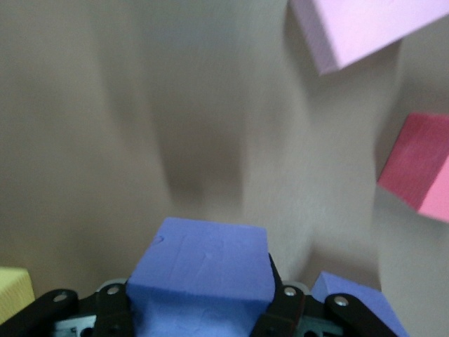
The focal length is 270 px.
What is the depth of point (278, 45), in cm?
20.1
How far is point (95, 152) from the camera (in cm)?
24.1
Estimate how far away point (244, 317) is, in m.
0.103
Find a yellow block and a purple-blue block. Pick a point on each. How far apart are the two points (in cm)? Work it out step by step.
Yellow block: at (16, 289), depth ≈ 27.2 cm
Purple-blue block: at (201, 281), depth ≈ 11.0 cm
Gap across the image ≈ 21.5 cm
Depth gap = 27.2 - 11.0 = 16.2 cm
Distance = √(gap across the image² + depth gap²) = √(21.5² + 16.2²) = 26.9 cm
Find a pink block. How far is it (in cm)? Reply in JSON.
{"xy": [415, 173], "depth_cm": 17.5}
